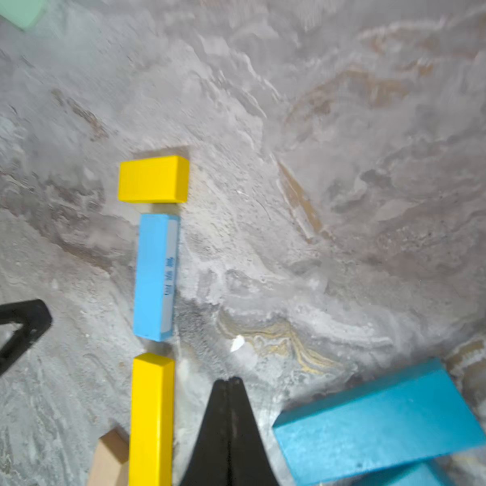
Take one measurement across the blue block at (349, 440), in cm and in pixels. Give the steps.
Actual size ≈ 9.0 cm
Opposite edges: (287, 462), (463, 400)
Size in pixels = √((463 − 287)² + (462 − 400)²) = 187 px
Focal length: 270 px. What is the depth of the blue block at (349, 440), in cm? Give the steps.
Depth = focal length × actual size / size in pixels = 270 × 9.0 / 187 = 13.0 cm
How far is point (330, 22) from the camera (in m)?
0.160
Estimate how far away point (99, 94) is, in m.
0.268
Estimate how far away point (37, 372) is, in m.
0.298
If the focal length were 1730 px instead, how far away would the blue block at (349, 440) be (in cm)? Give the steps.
Depth = focal length × actual size / size in pixels = 1730 × 9.0 / 187 = 83.3 cm
